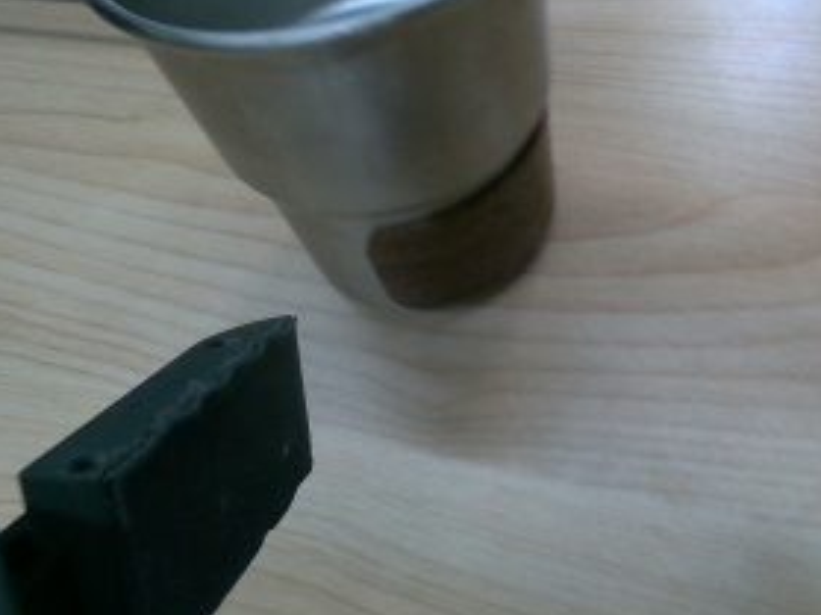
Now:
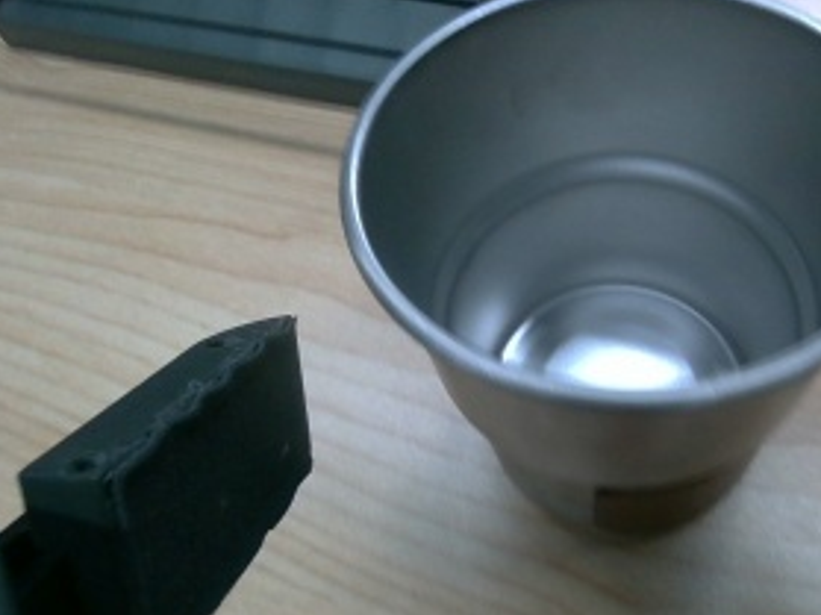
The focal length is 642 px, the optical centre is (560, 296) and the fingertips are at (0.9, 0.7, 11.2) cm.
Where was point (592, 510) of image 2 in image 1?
[378, 272]
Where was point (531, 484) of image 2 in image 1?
[334, 262]
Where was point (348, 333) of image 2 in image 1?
[193, 190]
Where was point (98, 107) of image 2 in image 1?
out of view
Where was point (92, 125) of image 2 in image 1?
out of view
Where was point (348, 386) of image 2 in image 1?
[191, 231]
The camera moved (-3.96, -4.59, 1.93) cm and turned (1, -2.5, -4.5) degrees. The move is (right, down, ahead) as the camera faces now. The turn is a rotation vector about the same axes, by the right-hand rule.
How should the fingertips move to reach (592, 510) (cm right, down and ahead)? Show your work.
Same point in image 1: (378, 272)
Lens distortion: small
Without the rotation = (378, 272) rotated by (-1, 2.5, 4.5) degrees = (410, 270)
Shift in y = 270 - 510 = -240 px
Pixels from centre = 270 - 296 = -26 px
Depth = (focal length × move down - pixels from centre × move ahead) / shift = (642 × (-4.59) - (-26) × 1.93) / (-240) = (-2946.78 - (-50.18)) / (-240) = -2896.6 / (-240) = 12.1 cm
Right of the camera = (x - centre x) × depth / focal length = (592 - 560) × 12.1 / 642 = 0.6 cm
Down from the camera = (y - centre y) × depth / focal length = (510 - 296) × 12.1 / 642 = 4.0 cm
From the fingertips = (right, down, depth) - fingertips = (0.6, 4.0, 12.1) - (0.9, 0.7, 11.2) = (-0.3, 3.3, 0.9) cm
Would the fingertips close on that exact spot? no
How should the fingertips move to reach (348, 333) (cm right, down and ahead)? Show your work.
Same point in image 1: (193, 190)
Lens distortion: small
Without the rotation = (193, 190) rotated by (-1, 2.5, 4.5) degrees = (239, 177)
Shift in y = 177 - 333 = -156 px
Pixels from centre = 177 - 296 = -119 px
Depth = (focal length × move down - pixels from centre × move ahead) / shift = (642 × (-4.59) - (-119) × 1.93) / (-156) = (-2946.78 - (-229.67)) / (-156) = -2717.11 / (-156) = 17.4 cm
Right of the camera = (x - centre x) × depth / focal length = (348 - 560) × 17.4 / 642 = -5.7 cm
Down from the camera = (y - centre y) × depth / focal length = (333 - 296) × 17.4 / 642 = 1.0 cm
From the fingertips = (right, down, depth) - fingertips = (-5.7, 1.0, 17.4) - (0.9, 0.7, 11.2) = (-6.6, 0.3, 6.2) cm
Would the fingertips close on that exact spot? no
